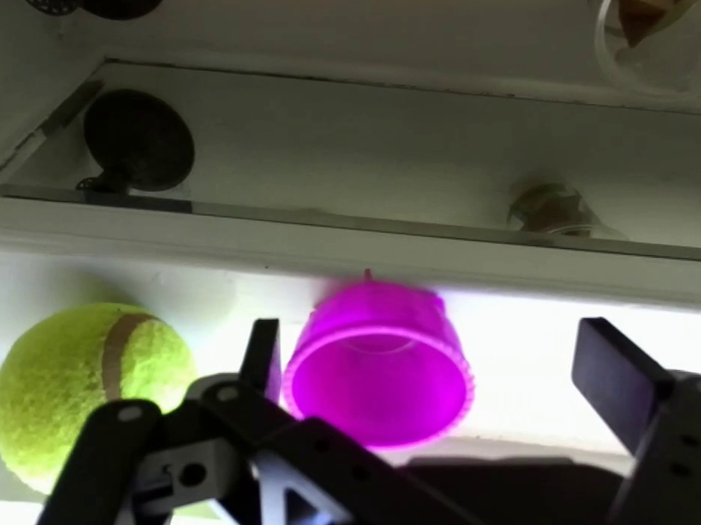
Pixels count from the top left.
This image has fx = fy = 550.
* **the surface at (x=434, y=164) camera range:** 46.2 centimetres
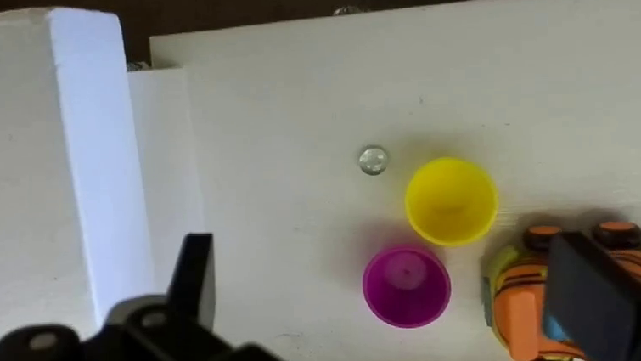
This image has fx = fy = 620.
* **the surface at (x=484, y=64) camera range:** 43.2 centimetres
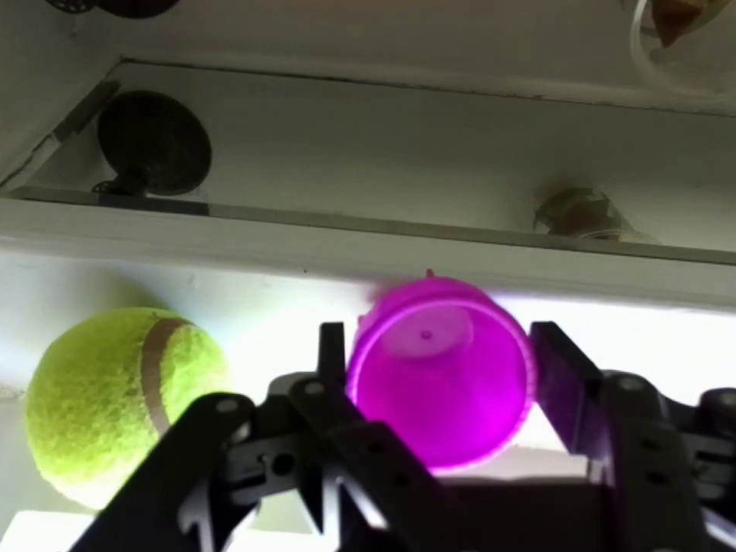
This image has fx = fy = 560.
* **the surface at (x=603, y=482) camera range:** 10.0 centimetres
